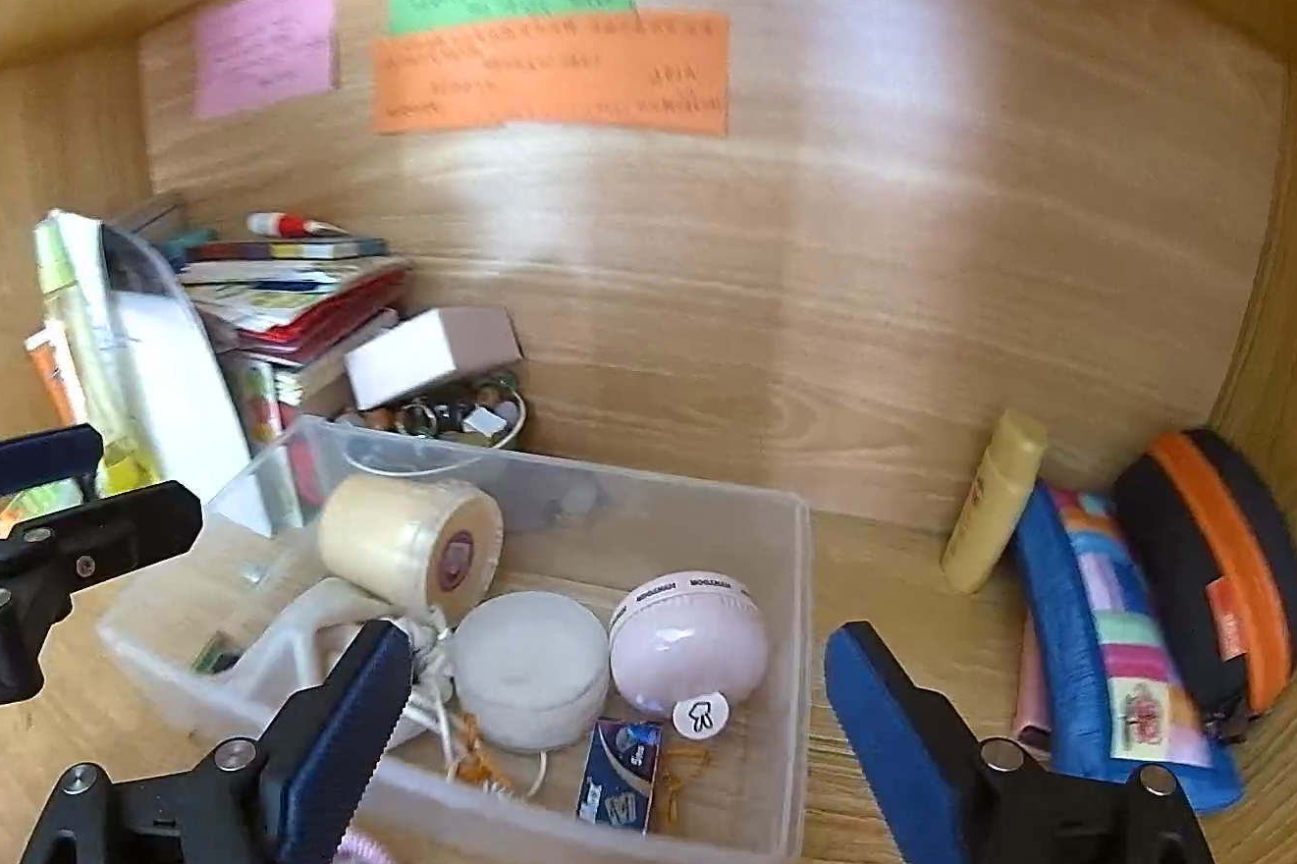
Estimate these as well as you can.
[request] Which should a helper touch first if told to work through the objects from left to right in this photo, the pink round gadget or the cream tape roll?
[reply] The cream tape roll
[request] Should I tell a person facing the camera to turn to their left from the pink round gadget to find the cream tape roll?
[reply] No
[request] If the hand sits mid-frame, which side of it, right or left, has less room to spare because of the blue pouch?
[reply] Right
